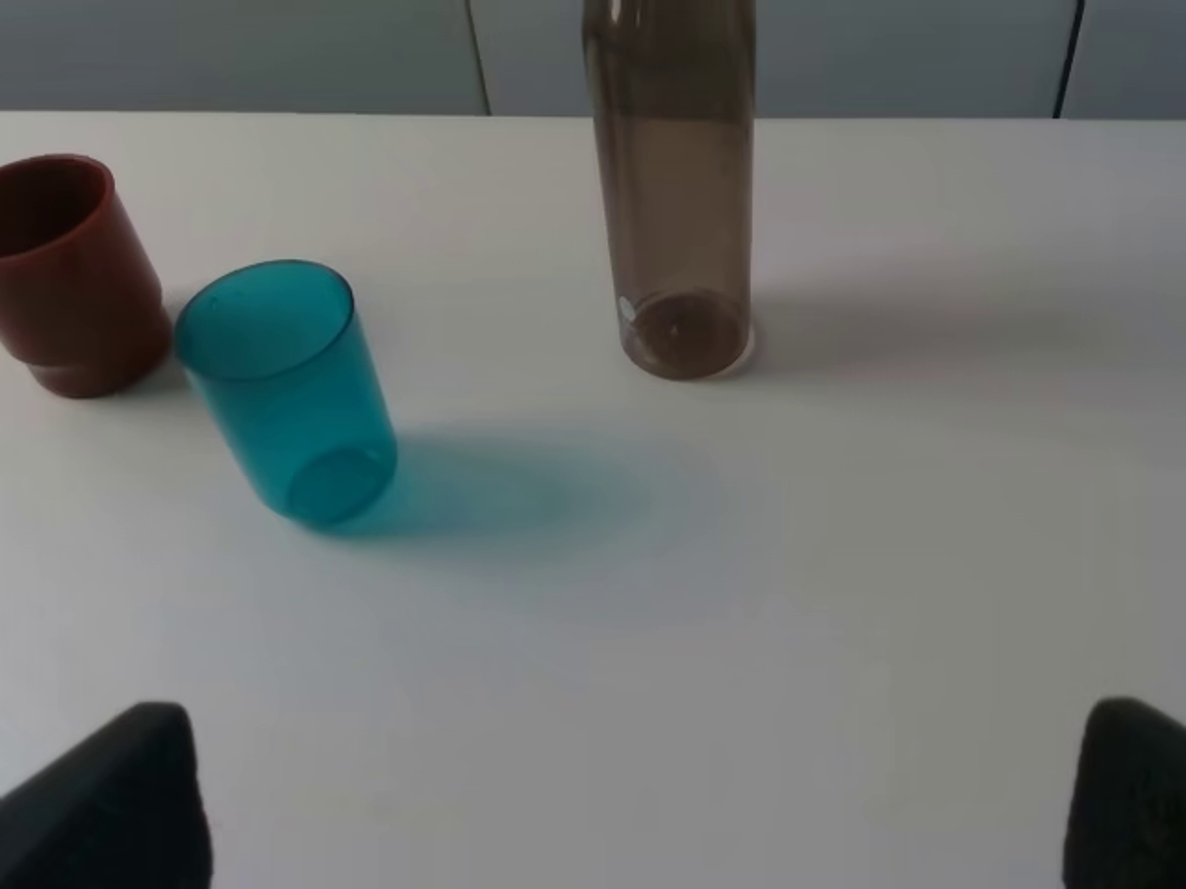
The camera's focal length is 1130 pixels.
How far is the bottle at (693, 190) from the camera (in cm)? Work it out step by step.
Physical size: about 5.9 cm
Edges: (603, 190), (751, 190)
Size in pixels = 751 - 603 = 148 px
Distance from the camera = focal length * physical size / size in pixels = 1130 * 5.9 / 148 = 45.0 cm
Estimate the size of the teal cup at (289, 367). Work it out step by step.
Physical size: about 11.0 cm
Edges: (235, 271), (368, 507)
Size in pixels = sqrt((368 - 235)^2 + (507 - 271)^2) = 271 px
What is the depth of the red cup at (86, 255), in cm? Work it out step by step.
Physical size: about 11.0 cm
Edges: (86, 158), (86, 397)
Size in pixels = 397 - 158 = 239 px
Distance from the camera = focal length * physical size / size in pixels = 1130 * 11.0 / 239 = 52.0 cm
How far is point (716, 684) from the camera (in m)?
0.414
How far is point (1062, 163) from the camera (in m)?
0.585
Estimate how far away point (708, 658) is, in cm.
42.1
